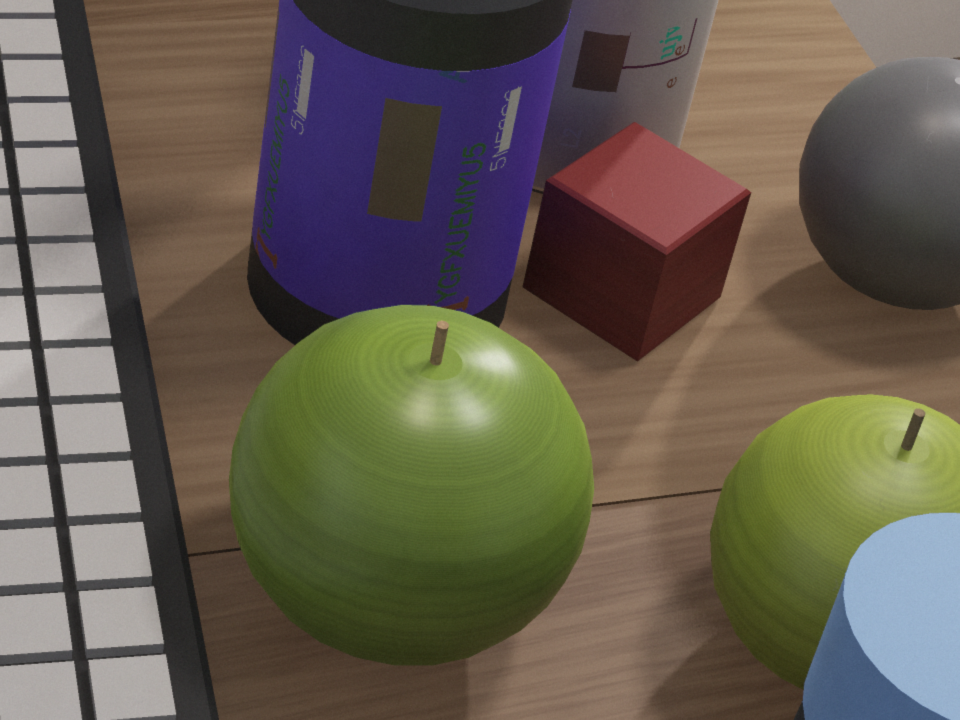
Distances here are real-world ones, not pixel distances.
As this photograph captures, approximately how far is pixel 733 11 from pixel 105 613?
329 mm

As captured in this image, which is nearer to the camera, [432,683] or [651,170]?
[432,683]

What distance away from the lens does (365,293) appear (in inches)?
22.94

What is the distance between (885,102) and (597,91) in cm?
7.5

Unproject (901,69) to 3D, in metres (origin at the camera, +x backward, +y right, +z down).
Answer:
(-0.622, 0.109, -0.075)

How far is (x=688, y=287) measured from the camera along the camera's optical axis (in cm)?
61.7

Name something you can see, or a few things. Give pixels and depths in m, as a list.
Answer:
- cube [635,239]: 0.597 m

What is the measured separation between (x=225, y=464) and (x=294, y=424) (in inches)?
3.08

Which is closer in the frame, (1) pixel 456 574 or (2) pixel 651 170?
(1) pixel 456 574

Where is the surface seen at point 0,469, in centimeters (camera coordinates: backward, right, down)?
(-53.3, -10.6, 2.4)

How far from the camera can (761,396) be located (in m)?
0.616

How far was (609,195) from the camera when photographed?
0.605 meters

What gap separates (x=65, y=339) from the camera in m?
0.568

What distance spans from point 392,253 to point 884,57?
1.401 m

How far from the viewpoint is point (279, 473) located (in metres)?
0.493

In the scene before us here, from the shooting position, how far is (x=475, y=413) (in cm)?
49.0

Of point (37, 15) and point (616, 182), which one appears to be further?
point (37, 15)

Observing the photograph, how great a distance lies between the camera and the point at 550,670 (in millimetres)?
538
